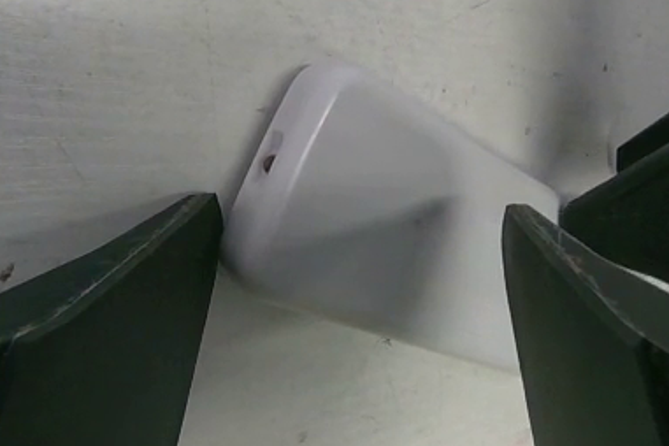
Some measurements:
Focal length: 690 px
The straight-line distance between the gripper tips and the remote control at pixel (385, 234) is 0.012 meters.
